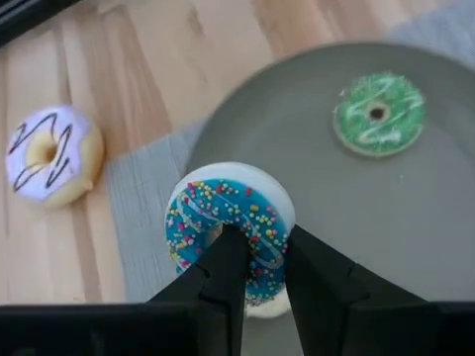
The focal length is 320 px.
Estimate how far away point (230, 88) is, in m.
0.242
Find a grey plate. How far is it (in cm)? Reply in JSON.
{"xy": [430, 213], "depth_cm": 17.7}
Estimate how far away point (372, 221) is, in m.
0.185
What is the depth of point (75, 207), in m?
0.260
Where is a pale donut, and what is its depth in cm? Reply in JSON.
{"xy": [54, 158], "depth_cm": 24.0}
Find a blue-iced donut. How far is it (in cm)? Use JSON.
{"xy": [228, 193], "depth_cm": 9.5}
